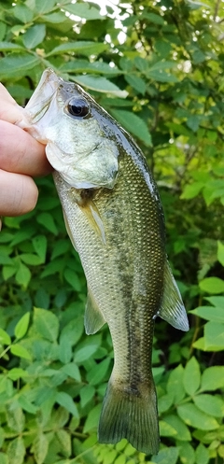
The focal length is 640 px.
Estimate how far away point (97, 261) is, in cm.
41.3
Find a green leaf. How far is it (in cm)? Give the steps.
Pixel: (90, 67)
Edge pixels: (60, 66), (121, 71)
Size in the image = sqrt((121 - 60)**2 + (71 - 66)**2) = 61 px
Real size ~ 4.5 cm
Depth = focal length * real size / size in the image = 640 * 4.5 / 61 = 47.2 cm
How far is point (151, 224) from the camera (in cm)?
41.2
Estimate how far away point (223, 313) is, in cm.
47.1
